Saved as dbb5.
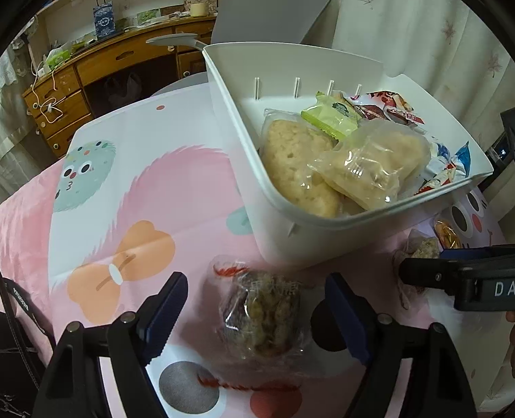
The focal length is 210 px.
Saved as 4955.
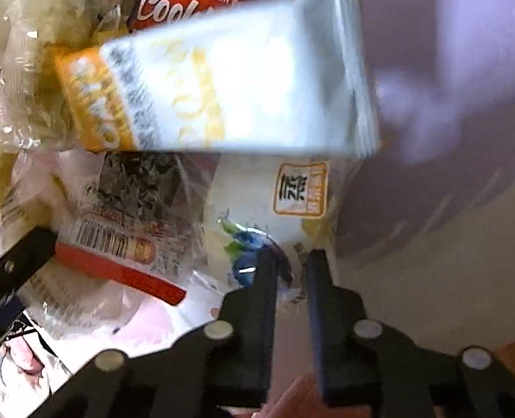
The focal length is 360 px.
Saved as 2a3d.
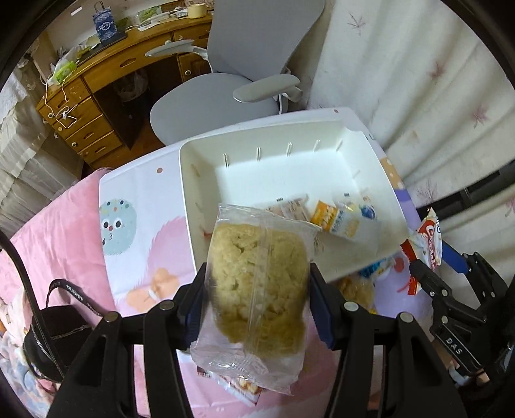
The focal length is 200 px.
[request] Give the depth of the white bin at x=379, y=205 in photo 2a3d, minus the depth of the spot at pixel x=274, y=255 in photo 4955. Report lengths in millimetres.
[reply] 180 millimetres
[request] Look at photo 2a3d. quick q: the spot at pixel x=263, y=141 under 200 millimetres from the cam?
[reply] no
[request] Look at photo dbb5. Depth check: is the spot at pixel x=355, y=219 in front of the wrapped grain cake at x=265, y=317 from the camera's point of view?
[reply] yes
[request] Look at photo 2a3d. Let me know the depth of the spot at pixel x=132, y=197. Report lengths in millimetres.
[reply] about 332 millimetres
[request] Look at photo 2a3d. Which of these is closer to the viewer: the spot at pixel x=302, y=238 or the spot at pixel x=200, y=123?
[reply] the spot at pixel x=302, y=238
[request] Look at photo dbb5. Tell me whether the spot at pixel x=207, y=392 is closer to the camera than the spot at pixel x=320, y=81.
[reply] yes
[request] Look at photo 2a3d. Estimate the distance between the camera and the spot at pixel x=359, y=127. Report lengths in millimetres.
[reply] about 422 millimetres
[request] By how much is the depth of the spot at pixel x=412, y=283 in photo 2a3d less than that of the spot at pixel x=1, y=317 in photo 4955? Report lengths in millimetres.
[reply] 41 millimetres
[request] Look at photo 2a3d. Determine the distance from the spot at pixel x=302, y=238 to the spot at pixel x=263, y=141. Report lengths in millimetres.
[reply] about 254 millimetres
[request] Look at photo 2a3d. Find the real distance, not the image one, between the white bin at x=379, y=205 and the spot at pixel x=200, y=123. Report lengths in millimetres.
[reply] about 637 millimetres
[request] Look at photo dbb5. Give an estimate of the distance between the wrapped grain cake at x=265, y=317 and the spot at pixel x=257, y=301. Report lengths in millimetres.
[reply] about 10 millimetres
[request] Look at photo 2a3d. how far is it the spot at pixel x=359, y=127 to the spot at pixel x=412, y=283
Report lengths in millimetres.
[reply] about 426 millimetres
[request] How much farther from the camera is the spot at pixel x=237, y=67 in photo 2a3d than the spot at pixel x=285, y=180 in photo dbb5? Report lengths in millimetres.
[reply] 489 millimetres
